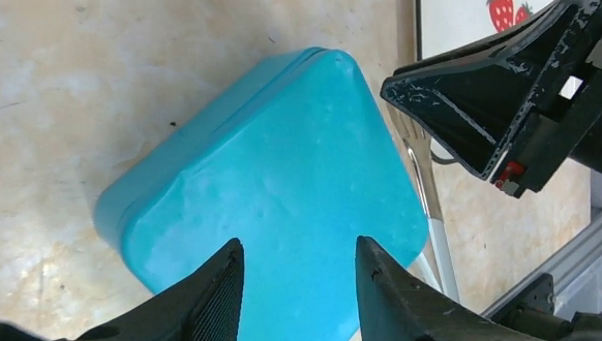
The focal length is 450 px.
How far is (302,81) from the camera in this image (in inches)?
10.61

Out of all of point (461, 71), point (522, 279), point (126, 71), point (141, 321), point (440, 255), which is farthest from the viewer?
point (522, 279)

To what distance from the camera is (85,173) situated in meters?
0.268

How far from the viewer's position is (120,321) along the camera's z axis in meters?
0.079

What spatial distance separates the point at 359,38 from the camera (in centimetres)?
38.4

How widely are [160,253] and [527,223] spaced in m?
0.515

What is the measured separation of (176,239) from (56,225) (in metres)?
0.083

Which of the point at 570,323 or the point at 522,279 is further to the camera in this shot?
the point at 522,279

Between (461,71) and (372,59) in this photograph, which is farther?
(372,59)

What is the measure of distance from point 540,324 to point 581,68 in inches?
17.71

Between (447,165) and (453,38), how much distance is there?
129 millimetres

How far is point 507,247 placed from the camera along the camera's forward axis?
0.565 metres

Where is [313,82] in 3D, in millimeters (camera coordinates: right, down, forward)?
(8, -53, 274)

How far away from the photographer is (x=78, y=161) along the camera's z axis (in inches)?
10.46

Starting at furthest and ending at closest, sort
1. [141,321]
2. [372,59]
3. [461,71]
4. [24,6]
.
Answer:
[372,59], [24,6], [461,71], [141,321]

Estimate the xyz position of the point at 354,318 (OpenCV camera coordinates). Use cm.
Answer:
(3.9, 10.9, 32.4)

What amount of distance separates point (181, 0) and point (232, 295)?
0.768 feet

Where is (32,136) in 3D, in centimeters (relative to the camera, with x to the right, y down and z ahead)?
(-15.1, -1.9, 25.1)

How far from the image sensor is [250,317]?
271 mm

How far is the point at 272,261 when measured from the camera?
0.276 metres

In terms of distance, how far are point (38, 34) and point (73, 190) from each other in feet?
0.294

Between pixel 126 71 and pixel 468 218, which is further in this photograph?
pixel 468 218

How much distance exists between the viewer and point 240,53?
321 mm
